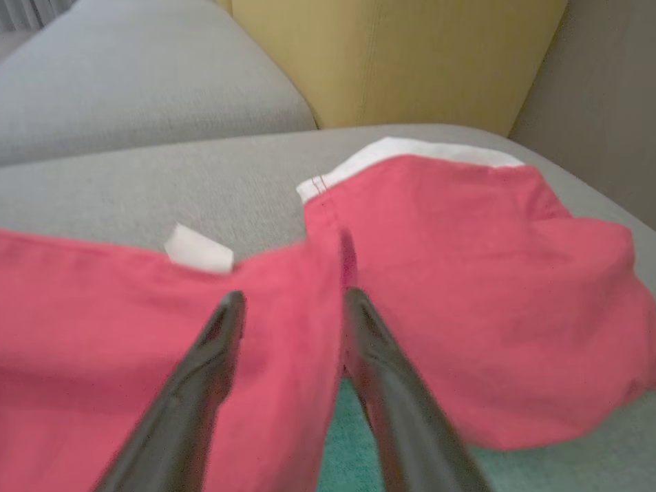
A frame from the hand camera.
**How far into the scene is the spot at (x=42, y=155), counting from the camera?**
Around 39.3 cm

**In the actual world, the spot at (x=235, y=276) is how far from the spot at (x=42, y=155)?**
Around 40.5 cm

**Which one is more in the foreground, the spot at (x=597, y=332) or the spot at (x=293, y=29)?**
The spot at (x=597, y=332)

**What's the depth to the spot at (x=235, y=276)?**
Around 17.0 cm

